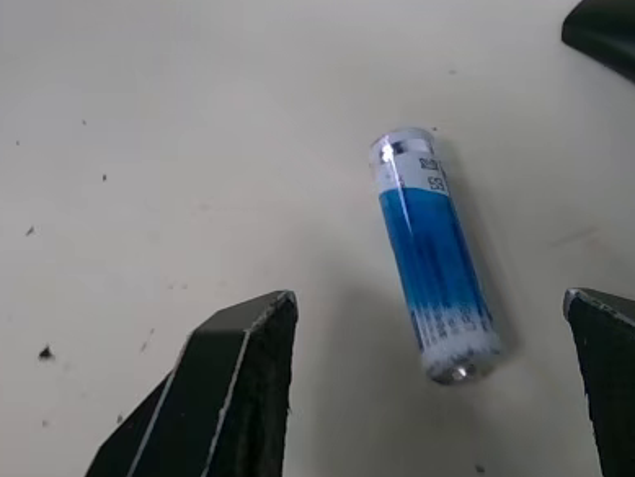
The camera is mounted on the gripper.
- Distance from camera: which is greater, the spot at (5, 325) or the spot at (454, 415)? Format: JSON
- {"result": "spot at (5, 325)"}
- How far into the scene is the spot at (328, 320), counting from the camera, in cm? Format: JSON
- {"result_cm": 11.3}
- Find the distance between the spot at (466, 249) and the camera. Measure in cm. Format: JSON
- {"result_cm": 11.0}
- Which sits closer to the camera, the spot at (617, 301) or the spot at (518, 138), in this frame? Format: JSON
- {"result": "spot at (617, 301)"}
- Camera distance of the spot at (503, 365), in cm? Format: JSON
- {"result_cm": 10.3}
